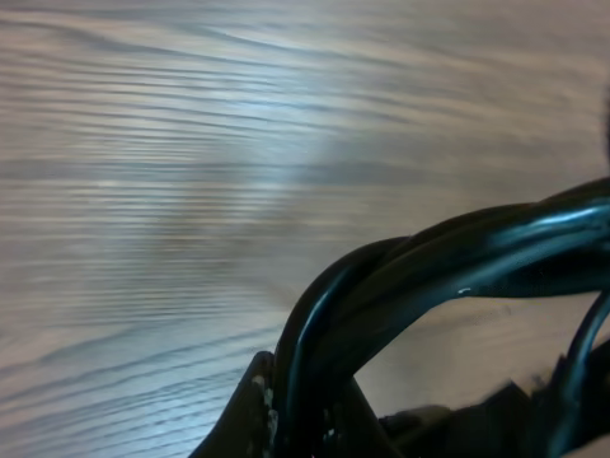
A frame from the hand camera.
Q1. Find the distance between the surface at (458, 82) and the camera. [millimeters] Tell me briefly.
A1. Approximately 257 millimeters.

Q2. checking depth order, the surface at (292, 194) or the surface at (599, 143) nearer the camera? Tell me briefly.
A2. The surface at (292, 194).

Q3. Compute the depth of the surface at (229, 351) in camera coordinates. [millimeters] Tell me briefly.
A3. Around 250 millimeters.

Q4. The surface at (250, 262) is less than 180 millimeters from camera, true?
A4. No

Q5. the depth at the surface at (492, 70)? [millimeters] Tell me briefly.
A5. Close to 261 millimeters.

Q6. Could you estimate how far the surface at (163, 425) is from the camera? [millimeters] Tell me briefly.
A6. 248 millimeters from the camera.

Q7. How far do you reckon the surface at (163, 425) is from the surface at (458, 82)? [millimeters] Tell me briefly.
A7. My estimate is 278 millimeters.

